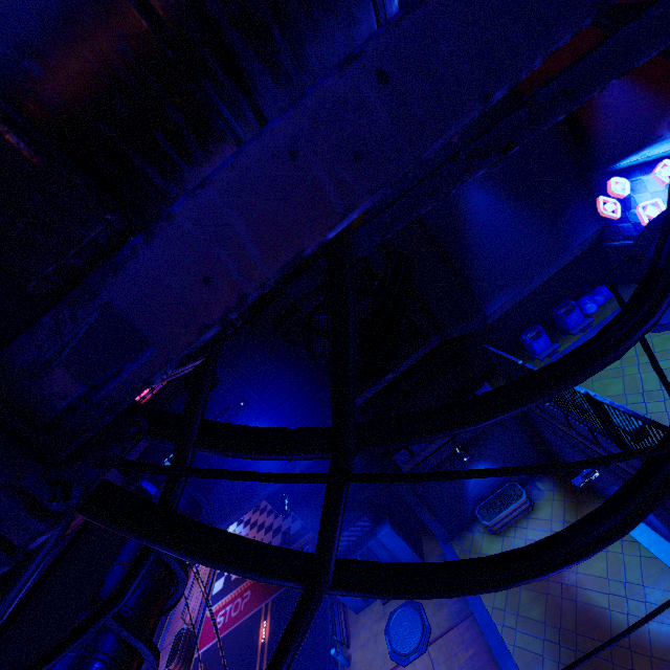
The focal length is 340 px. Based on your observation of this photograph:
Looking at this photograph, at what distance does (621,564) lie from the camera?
10.9 metres

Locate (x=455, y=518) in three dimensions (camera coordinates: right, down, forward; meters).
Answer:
(5.47, 8.32, 15.16)

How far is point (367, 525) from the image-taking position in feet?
49.8

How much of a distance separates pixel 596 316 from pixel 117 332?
17995 mm

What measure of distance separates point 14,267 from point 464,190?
13.1 meters

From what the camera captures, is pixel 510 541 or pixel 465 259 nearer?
pixel 465 259

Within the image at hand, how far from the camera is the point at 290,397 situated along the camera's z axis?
10.1 metres

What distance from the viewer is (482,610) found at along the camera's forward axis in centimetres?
1236

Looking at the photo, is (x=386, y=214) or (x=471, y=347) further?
(x=471, y=347)

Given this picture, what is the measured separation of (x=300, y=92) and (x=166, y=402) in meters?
2.12

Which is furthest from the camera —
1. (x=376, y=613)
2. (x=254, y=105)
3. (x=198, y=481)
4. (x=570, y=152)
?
(x=376, y=613)

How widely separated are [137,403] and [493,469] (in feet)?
6.83

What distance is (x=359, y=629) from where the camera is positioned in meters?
14.9

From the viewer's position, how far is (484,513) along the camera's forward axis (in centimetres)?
1451

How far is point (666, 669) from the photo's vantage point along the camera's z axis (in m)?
8.73

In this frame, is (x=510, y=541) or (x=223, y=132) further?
(x=510, y=541)

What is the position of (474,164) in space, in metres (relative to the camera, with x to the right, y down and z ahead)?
(0.61, -0.74, 1.47)

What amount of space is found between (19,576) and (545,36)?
303 cm

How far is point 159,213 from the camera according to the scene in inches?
37.4

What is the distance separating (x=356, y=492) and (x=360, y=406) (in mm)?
4206

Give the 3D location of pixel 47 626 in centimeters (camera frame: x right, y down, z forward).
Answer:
(-385, 391, 449)

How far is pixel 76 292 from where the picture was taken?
55cm

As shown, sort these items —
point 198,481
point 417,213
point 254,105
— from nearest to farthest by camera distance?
point 254,105, point 417,213, point 198,481
